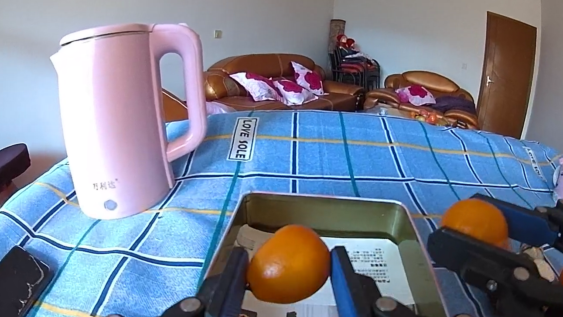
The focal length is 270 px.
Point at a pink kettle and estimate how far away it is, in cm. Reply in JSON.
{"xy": [120, 150], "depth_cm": 24.4}
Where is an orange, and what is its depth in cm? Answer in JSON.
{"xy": [290, 267], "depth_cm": 10.3}
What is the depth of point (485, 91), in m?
3.057
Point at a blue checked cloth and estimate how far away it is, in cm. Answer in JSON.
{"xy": [132, 267], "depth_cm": 19.5}
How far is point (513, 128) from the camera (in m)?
2.981
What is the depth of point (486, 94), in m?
3.064
